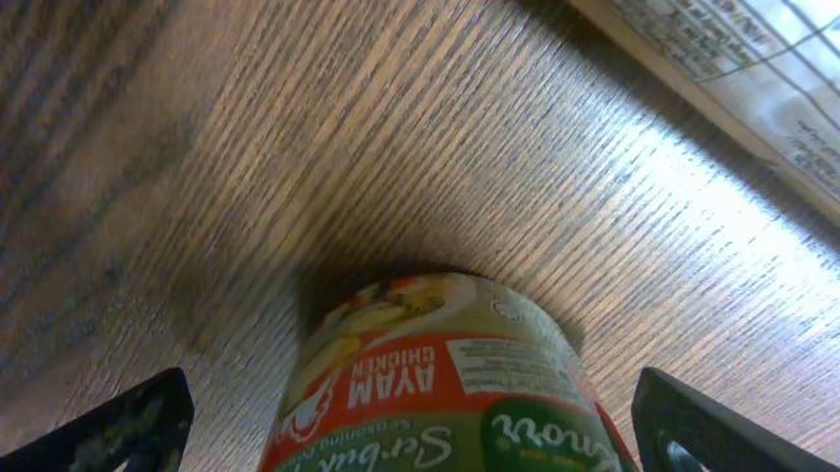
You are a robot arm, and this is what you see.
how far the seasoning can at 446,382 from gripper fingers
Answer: 3.6cm
